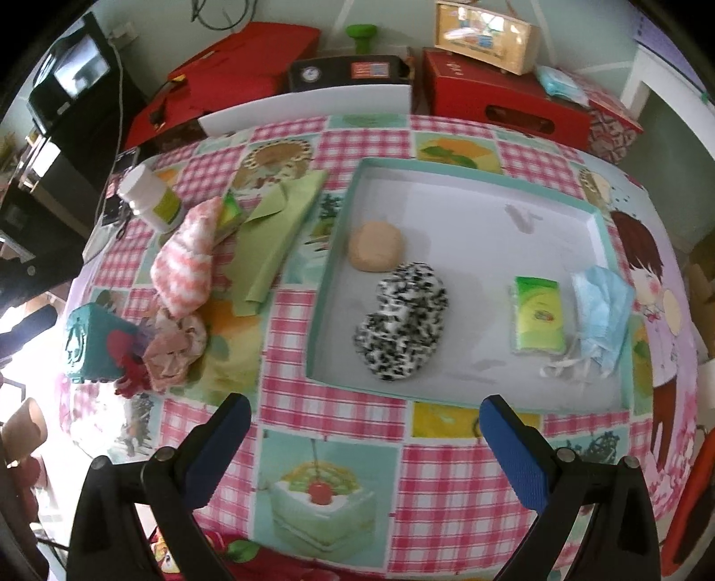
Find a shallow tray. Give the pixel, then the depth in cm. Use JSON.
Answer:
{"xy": [333, 286], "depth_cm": 23.6}

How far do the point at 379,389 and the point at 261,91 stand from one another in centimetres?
49.7

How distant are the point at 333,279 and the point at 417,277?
0.073m

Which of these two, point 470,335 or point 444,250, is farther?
point 444,250

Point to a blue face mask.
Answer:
(601, 309)

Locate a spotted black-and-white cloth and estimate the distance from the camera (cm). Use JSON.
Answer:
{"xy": [405, 333], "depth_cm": 19.2}

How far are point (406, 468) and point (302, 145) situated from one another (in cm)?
39.0

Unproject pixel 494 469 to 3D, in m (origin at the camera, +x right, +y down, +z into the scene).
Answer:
(0.106, 0.124, 0.177)

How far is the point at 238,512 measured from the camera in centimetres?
17.8

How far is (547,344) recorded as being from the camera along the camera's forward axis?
0.595 ft

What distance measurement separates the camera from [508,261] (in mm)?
233

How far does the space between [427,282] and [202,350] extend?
0.707 ft

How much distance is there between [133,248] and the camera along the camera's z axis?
303 millimetres

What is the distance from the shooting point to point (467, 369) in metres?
0.205

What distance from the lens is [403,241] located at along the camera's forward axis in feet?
0.817

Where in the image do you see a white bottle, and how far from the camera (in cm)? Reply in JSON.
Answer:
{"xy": [150, 197], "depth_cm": 24.0}

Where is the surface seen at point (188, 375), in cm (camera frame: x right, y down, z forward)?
(-17.3, 6.0, 23.0)

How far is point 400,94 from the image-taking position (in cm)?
32.9

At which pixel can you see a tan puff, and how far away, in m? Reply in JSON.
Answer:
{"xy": [376, 246], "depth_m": 0.229}

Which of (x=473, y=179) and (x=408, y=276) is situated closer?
(x=408, y=276)

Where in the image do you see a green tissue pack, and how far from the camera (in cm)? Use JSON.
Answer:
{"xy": [537, 315], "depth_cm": 18.8}

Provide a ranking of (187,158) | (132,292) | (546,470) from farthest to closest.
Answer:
(187,158)
(132,292)
(546,470)

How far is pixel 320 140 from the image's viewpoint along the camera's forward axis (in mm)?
318
